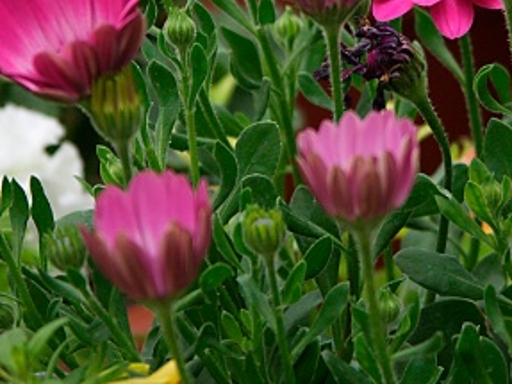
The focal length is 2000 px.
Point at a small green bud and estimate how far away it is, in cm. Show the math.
Position in the image: (116, 106)
Endpoints: (116, 74), (116, 141)
Size in pixels = 141 - 74 = 67 px
True size ≈ 1.5 cm
Depth = focal length * true size / size in pixels = 2000 * 1.5 / 67 = 44.8 cm
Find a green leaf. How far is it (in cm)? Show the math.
Position in the image: (439, 274)
Endpoints: (396, 256), (484, 292)
Size in pixels = sqrt((484 - 396)^2 + (292 - 256)^2) = 95 px
True size ≈ 2.3 cm
Depth = focal length * true size / size in pixels = 2000 * 2.3 / 95 = 48.4 cm
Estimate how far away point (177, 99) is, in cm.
50.3
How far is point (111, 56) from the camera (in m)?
0.429
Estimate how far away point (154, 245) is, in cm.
40.6
